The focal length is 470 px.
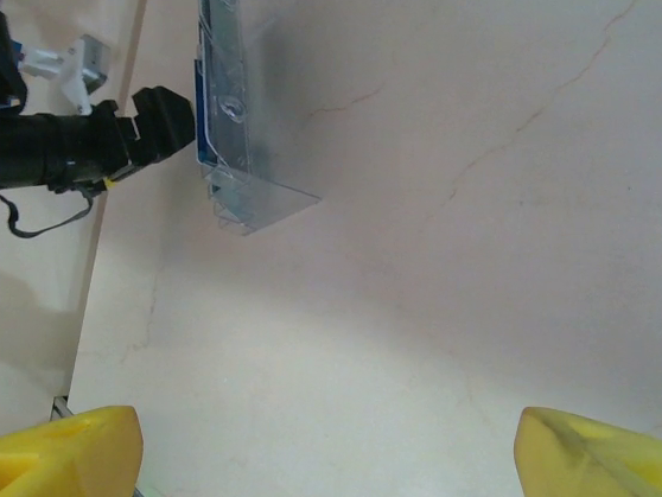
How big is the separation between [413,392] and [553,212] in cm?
13.4

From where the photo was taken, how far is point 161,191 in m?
0.559

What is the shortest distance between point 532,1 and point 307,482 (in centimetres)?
35.0

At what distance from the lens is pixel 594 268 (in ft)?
0.764

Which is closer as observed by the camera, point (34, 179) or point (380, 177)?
point (380, 177)

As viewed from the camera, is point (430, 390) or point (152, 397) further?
point (152, 397)

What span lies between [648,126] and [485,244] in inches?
3.80

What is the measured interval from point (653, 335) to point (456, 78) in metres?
0.187

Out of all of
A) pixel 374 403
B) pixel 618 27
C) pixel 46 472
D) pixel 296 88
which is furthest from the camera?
pixel 296 88

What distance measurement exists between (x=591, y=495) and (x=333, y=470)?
0.925 feet

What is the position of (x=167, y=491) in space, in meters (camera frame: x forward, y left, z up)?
(0.458, 0.165, -0.246)

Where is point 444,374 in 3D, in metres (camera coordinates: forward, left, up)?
(0.278, -0.068, -0.075)

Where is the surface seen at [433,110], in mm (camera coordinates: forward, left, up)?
(313, -68, 91)

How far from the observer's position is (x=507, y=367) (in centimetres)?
25.4

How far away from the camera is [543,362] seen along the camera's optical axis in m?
0.242

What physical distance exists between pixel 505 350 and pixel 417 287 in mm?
68

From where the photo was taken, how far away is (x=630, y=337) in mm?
218

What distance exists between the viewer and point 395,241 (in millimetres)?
317

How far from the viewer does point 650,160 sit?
225mm

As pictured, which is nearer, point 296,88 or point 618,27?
point 618,27

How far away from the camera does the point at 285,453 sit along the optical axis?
0.356 meters

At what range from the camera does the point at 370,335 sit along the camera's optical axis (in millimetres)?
319

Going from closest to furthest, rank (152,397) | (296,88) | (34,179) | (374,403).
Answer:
(374,403)
(34,179)
(296,88)
(152,397)
